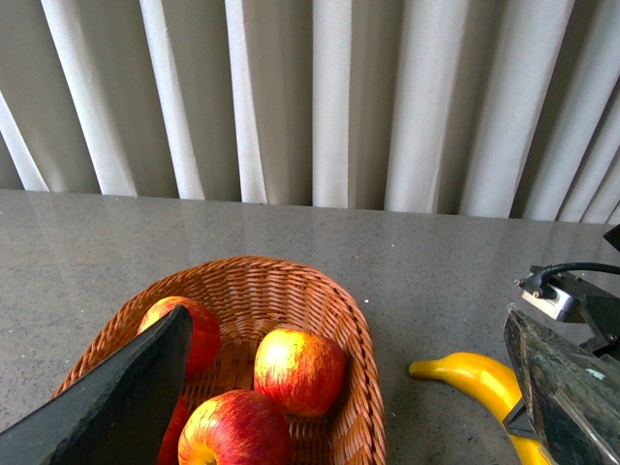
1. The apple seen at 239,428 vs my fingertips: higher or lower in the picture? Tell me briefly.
The apple seen at 239,428 is lower in the picture.
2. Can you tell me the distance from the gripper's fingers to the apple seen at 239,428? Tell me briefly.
Something like 174 millimetres.
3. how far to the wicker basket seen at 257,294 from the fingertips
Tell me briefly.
337 millimetres away.
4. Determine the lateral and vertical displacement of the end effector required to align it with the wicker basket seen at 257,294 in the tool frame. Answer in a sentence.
Move the gripper 66 millimetres left and 200 millimetres down.
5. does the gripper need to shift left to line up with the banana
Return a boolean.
False
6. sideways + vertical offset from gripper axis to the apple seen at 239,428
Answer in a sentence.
To center the apple seen at 239,428 on the tool axis, the gripper moves 52 millimetres left and 151 millimetres down.
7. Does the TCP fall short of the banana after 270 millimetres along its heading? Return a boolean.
False
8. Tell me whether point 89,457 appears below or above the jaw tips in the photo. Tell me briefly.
In the photo, point 89,457 is below the jaw tips.
